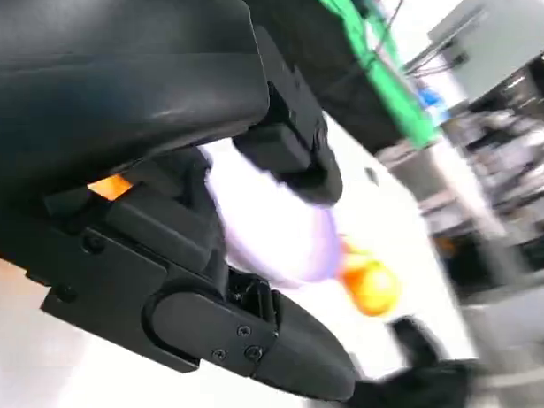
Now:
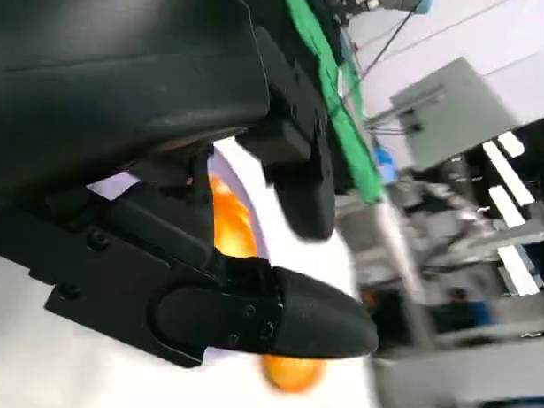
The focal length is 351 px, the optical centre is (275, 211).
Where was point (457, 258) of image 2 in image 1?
[535, 188]
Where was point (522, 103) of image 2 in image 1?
out of view
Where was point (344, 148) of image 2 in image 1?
[387, 99]
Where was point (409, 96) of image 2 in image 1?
[448, 26]
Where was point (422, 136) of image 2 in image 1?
[469, 66]
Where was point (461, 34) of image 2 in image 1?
out of view
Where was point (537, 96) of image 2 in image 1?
out of view
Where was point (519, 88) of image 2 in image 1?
out of view
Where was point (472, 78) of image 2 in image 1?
out of view
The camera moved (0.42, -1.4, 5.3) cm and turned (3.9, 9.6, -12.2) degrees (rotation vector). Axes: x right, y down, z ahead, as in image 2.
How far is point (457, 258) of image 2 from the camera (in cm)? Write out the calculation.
Match in image 1: (535, 188)
Lens distortion: small
Without the rotation = (535, 188) rotated by (-3.9, -9.6, 12.2) degrees = (451, 257)
Shift in x = 451 − 457 = -6 px, too small to triangulate
Depth by eye ≈ 198.2 cm
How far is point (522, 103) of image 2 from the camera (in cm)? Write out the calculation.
Match in image 1: out of view, so can't triangulate
Depth by eye ≈ 185.1 cm
